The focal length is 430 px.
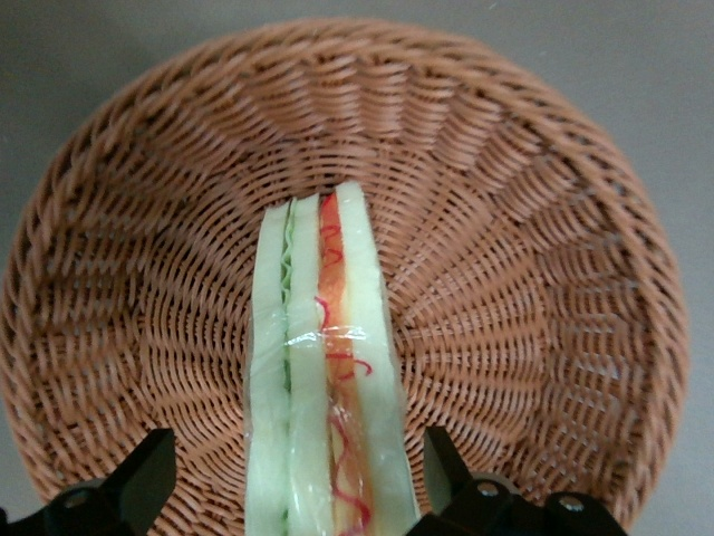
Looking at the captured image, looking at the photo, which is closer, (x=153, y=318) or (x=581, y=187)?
(x=581, y=187)

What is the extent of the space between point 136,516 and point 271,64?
0.156 m

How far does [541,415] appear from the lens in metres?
0.227

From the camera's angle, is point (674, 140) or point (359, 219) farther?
point (674, 140)

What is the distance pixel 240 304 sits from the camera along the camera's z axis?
0.722 feet

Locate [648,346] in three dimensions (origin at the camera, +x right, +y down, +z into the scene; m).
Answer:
(0.120, 0.030, 0.179)

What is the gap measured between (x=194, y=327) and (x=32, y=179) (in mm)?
117

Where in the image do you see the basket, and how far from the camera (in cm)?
(536, 279), 21.5 cm

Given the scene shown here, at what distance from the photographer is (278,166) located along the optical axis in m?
0.210

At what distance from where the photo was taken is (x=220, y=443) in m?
0.238

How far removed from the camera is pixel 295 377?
0.460ft

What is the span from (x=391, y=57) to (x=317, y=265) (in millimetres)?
83

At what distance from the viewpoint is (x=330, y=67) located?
16.8cm

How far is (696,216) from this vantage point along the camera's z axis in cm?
22.5

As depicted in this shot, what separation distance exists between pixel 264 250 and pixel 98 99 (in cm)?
12.9

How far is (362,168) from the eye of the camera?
0.685 feet

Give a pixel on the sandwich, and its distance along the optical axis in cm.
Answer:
(329, 369), 13.9 cm

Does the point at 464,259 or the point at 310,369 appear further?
the point at 464,259

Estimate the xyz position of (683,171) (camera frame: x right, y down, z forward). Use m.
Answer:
(0.167, -0.053, 0.222)
